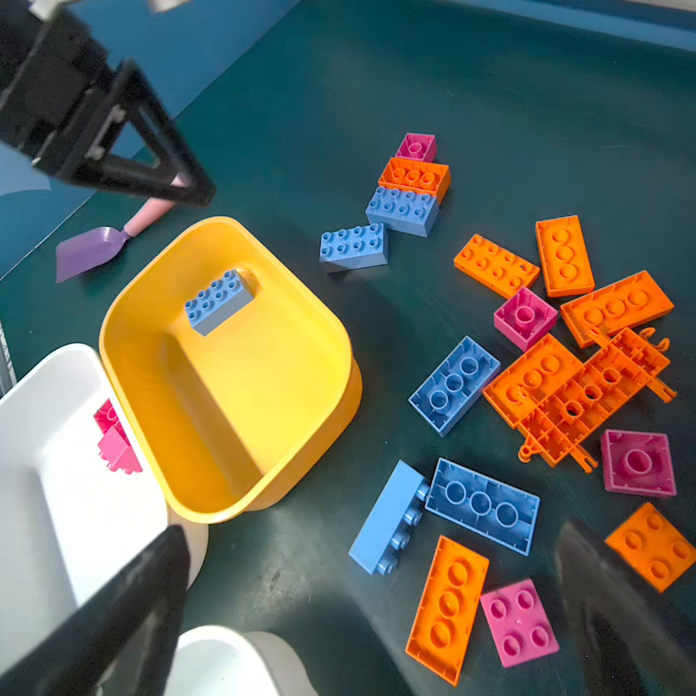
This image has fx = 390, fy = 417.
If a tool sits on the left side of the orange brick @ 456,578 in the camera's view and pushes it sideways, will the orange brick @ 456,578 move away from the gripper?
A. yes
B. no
A
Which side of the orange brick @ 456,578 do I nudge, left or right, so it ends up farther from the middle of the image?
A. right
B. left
B
